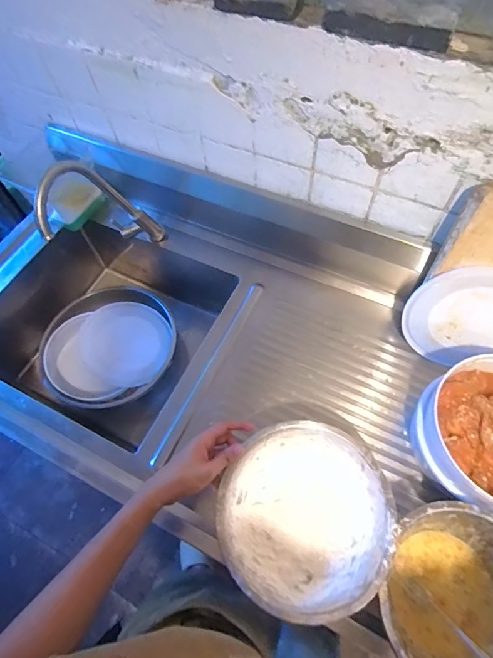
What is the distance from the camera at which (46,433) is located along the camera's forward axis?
26.20 inches

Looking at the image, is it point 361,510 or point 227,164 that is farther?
point 227,164

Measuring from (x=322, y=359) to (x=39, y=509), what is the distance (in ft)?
3.883

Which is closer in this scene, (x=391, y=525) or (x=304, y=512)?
(x=391, y=525)

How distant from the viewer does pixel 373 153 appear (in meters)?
0.558

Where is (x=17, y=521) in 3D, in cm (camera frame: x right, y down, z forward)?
(-77.4, 64.9, 130.2)

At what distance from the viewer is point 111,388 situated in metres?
0.856

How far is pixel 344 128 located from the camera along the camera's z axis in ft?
1.790

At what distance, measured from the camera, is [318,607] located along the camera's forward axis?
471 mm

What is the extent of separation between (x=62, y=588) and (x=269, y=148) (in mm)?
680

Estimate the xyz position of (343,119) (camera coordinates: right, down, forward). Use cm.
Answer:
(14.2, -30.6, 53.2)

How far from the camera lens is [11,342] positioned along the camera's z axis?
0.999 metres

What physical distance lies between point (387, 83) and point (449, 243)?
0.783ft

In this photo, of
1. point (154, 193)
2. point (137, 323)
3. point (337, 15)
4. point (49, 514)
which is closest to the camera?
point (337, 15)

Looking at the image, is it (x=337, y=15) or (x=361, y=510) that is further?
(x=361, y=510)

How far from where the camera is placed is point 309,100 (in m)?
0.535

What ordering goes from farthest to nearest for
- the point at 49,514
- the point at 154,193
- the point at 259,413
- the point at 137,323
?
1. the point at 49,514
2. the point at 154,193
3. the point at 137,323
4. the point at 259,413

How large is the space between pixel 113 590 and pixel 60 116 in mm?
1335

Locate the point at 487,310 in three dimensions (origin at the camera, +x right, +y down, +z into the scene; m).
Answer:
(0.380, -0.030, 0.580)

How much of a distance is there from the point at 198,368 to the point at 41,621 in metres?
0.408

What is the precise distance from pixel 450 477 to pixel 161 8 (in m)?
0.796

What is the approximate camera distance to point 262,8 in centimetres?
46.3

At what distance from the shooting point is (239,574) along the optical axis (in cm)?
47.6
